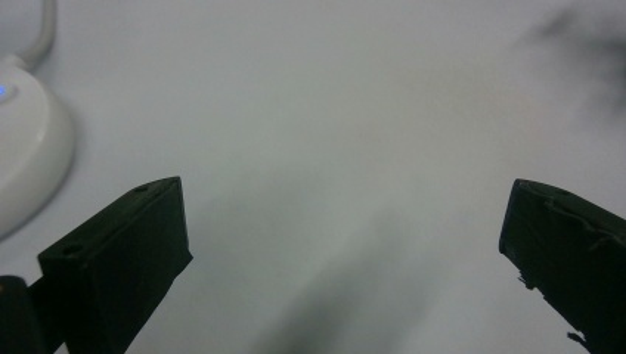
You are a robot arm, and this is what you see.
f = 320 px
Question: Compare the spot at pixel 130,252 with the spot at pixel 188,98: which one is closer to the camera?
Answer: the spot at pixel 130,252

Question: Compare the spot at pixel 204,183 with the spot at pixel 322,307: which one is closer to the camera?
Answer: the spot at pixel 322,307

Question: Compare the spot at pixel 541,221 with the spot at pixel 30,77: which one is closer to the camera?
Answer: the spot at pixel 541,221

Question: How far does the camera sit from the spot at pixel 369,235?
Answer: 181 mm

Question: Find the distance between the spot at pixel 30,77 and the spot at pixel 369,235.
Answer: 208 mm

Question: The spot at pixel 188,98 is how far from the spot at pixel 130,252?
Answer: 174 mm

